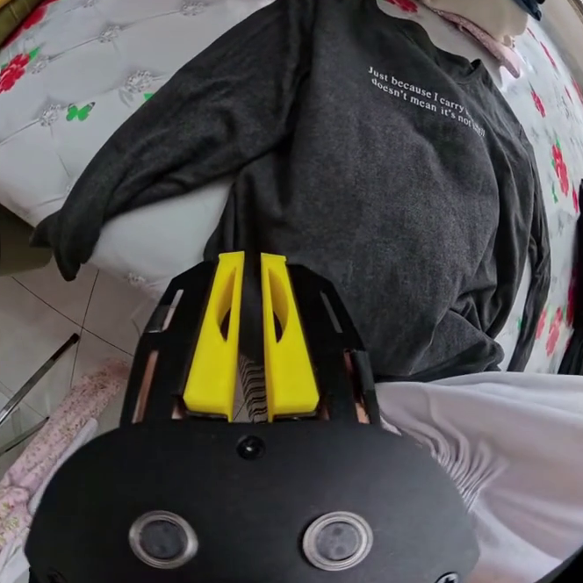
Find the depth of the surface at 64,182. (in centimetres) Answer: 17.0 centimeters
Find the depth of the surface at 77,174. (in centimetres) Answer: 17.3 centimeters
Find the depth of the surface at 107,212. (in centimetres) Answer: 18.2 centimeters
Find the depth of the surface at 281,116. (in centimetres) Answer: 19.6 centimeters
